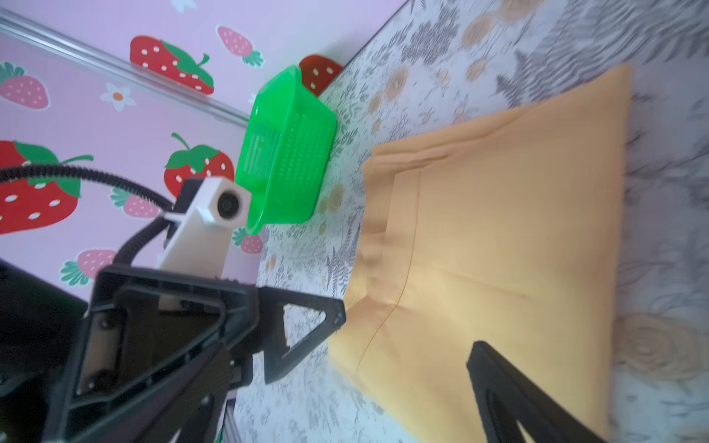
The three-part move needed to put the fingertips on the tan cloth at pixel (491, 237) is 94 millimeters to the right, 2 millimeters up and 82 millimeters forward.
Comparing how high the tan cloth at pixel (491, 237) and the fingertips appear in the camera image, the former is higher.
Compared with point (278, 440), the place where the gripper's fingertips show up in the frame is higher.
